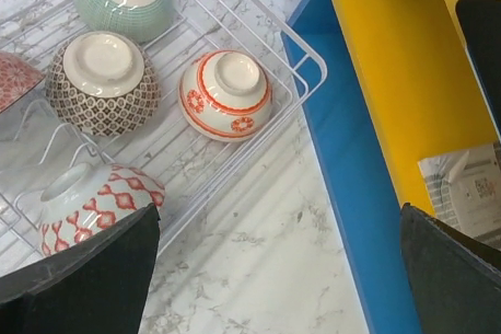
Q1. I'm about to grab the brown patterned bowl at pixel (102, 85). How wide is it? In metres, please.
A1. Approximately 0.104 metres.

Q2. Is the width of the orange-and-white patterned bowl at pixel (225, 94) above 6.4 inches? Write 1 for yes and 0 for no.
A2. 0

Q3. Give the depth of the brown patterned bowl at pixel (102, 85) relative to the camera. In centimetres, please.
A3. Approximately 40.4 centimetres.

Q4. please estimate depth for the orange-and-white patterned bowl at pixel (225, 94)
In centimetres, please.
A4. Approximately 45.2 centimetres.

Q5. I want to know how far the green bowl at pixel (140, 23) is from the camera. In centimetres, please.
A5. Approximately 47.4 centimetres.

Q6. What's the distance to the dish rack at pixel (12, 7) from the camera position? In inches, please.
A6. Approximately 18.7 inches.

